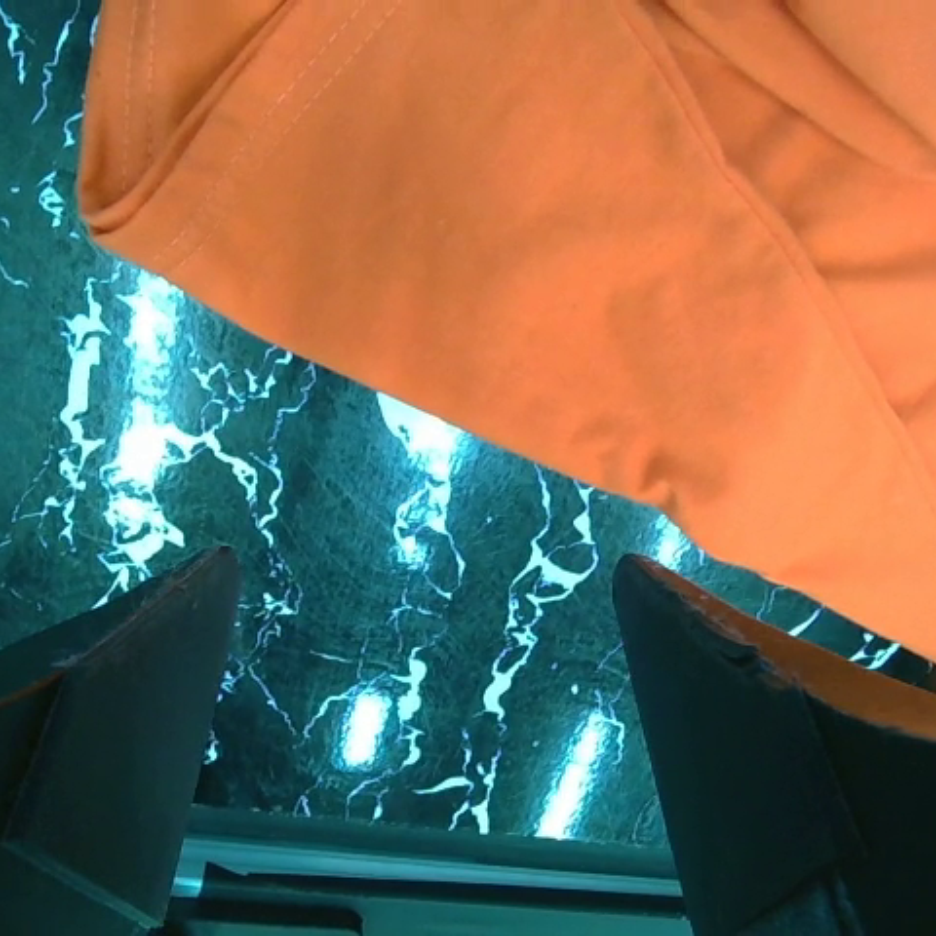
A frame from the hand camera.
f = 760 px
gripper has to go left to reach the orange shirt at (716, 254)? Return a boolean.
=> False
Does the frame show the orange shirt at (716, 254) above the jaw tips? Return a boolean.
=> True
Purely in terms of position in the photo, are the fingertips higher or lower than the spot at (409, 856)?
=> Higher
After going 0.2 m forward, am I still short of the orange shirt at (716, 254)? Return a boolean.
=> False
